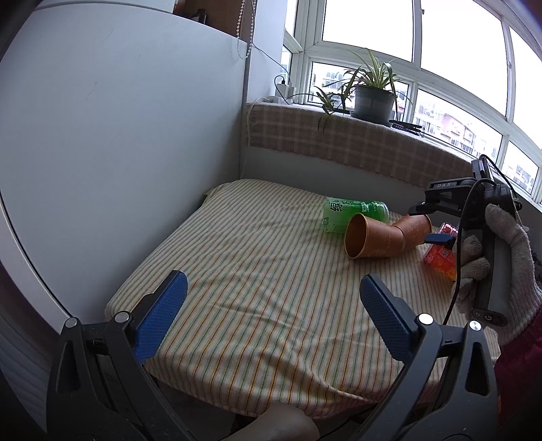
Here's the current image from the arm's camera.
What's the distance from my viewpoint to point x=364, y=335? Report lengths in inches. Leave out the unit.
7.6
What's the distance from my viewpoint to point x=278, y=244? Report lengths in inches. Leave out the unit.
12.9
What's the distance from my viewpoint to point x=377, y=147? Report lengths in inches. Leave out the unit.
19.3
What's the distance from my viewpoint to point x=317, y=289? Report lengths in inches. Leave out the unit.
10.1
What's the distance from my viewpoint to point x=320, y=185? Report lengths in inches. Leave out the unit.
23.3
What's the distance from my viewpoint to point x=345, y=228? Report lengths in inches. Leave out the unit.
13.7
